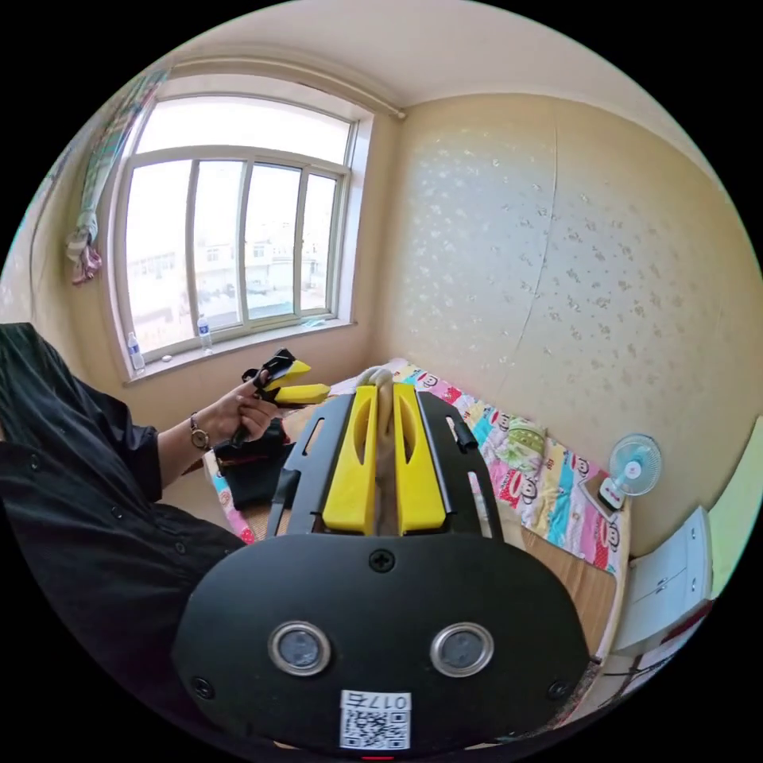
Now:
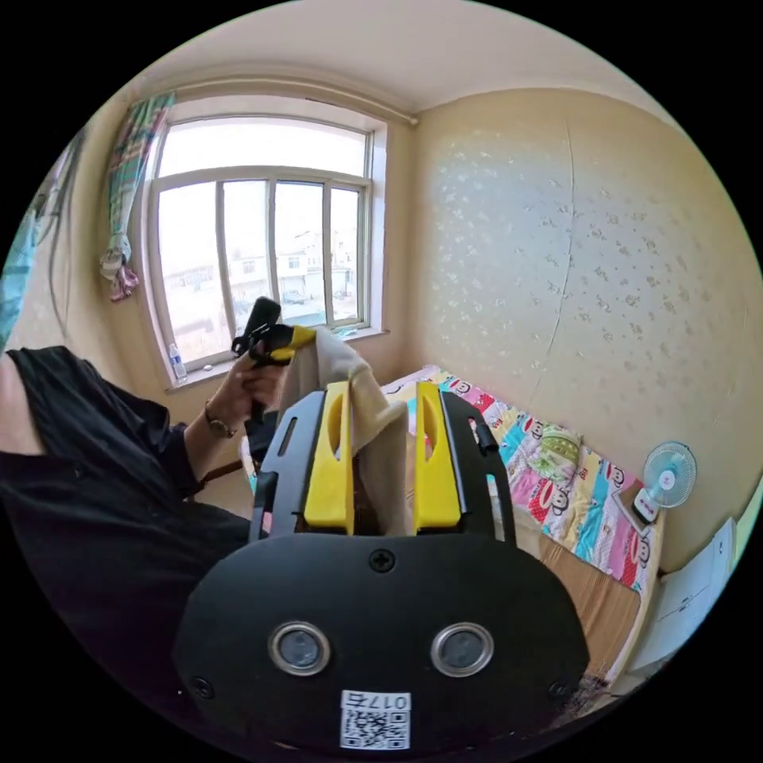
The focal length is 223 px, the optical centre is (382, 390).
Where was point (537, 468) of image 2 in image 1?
[505, 459]
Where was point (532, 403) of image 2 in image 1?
[499, 396]
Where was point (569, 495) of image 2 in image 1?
[537, 485]
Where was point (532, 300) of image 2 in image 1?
[504, 298]
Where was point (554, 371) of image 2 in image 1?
[521, 366]
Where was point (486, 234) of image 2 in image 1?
[462, 230]
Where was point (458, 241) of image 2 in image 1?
[433, 235]
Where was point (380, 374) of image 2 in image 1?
[345, 367]
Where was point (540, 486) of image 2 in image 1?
[509, 477]
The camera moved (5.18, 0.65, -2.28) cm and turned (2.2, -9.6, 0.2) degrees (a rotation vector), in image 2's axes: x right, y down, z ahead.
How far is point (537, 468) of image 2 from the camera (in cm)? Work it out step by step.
Same point in image 1: (505, 459)
Lens distortion: too large to triangulate
Estimated depth ≈ 115.9 cm
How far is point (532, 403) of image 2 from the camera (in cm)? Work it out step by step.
Same point in image 1: (499, 396)
Lens distortion: too large to triangulate
Estimated depth ≈ 153.8 cm
